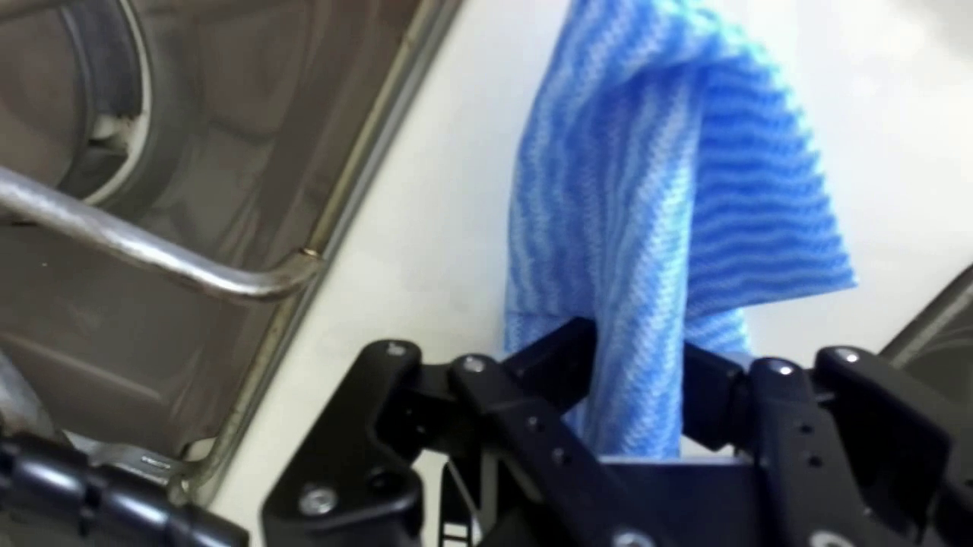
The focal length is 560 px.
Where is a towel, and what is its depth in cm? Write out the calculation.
Position in the image: (559, 190)
Opposite edges: (508, 223), (840, 235)
Span in pixels = sqrt((840 - 508)^2 + (235 - 223)^2) = 332 px
Real span: about 7.9 cm
Distance = focal length * real span / span in pixels = 560 * 7.9 / 332 = 13.3 cm
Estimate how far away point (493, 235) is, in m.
0.164
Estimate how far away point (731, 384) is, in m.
0.119
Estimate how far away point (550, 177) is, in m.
0.138
